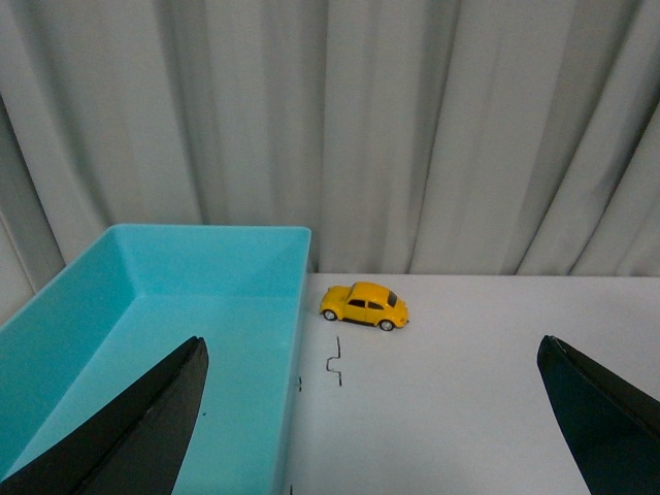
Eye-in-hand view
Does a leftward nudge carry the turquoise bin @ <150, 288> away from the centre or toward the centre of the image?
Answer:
away from the centre
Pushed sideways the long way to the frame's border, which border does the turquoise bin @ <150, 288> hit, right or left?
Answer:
right
